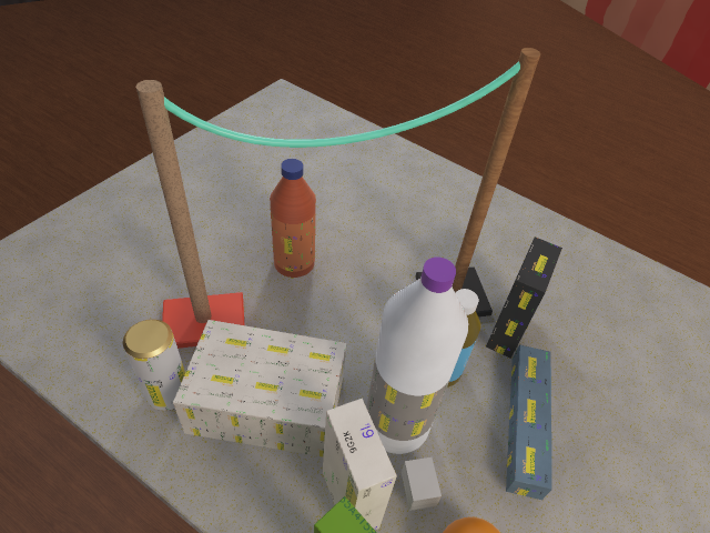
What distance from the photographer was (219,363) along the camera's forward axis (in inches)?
26.67

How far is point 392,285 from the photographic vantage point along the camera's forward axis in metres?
0.88

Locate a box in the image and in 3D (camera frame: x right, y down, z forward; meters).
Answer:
(261, 388), at (-0.110, 0.144, 0.659)

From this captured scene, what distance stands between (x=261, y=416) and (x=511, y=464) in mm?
314

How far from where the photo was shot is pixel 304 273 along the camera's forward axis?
0.88m

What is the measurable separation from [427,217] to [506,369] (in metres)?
0.33

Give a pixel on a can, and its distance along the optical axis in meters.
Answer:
(154, 361), 0.633 meters

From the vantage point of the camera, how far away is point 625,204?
2.46 metres

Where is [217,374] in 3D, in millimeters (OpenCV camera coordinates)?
(-163, 129, 667)

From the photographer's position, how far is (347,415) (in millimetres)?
554

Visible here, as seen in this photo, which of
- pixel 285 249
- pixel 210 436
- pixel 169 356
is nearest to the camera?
pixel 169 356

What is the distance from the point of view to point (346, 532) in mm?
467

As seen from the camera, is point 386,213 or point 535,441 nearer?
point 535,441

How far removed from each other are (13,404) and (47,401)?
3.701 feet

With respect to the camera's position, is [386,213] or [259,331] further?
[386,213]

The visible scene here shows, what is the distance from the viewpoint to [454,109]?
23.58 inches

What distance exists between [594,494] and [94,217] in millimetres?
860

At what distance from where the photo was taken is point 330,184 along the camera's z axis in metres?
1.03

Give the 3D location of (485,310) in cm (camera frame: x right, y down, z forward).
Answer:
(20.3, 6.8, 84.4)

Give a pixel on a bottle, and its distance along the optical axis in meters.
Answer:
(293, 221), 0.788 meters
